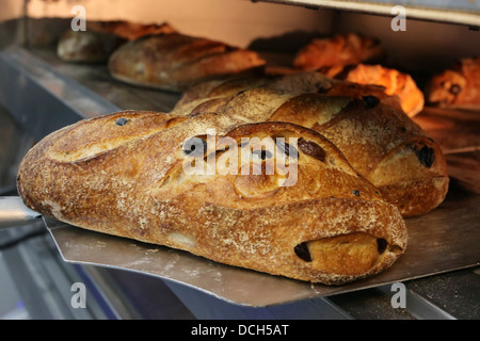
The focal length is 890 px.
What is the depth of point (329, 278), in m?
0.61
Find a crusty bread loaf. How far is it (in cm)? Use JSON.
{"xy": [216, 204], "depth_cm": 62.5}
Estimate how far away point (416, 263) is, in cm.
65.0
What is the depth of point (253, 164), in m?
0.64
